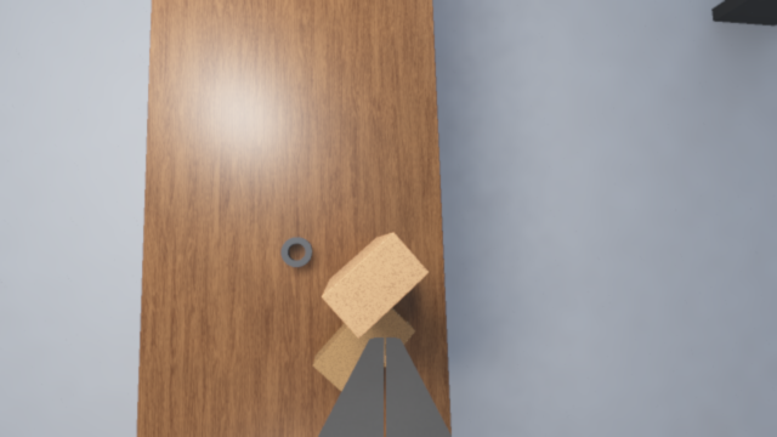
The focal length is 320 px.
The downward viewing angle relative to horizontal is 81 degrees.
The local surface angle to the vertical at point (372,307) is 90 degrees.
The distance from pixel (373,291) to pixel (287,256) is 26 centimeters.
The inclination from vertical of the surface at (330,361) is 90 degrees.
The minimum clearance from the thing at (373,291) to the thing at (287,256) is 5 centimeters.
